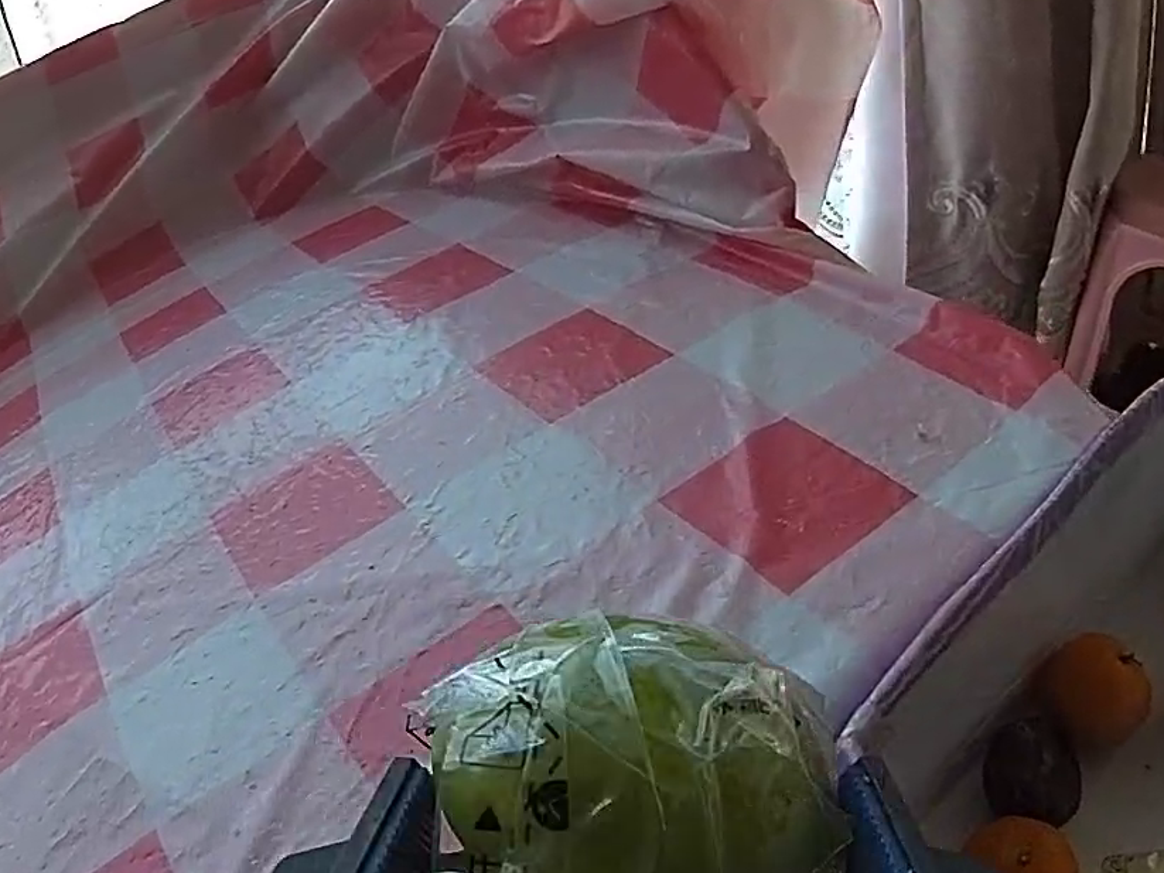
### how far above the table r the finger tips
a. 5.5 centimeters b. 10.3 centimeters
a

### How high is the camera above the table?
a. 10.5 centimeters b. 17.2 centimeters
b

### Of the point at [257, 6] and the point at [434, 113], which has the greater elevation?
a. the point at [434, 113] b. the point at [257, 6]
b

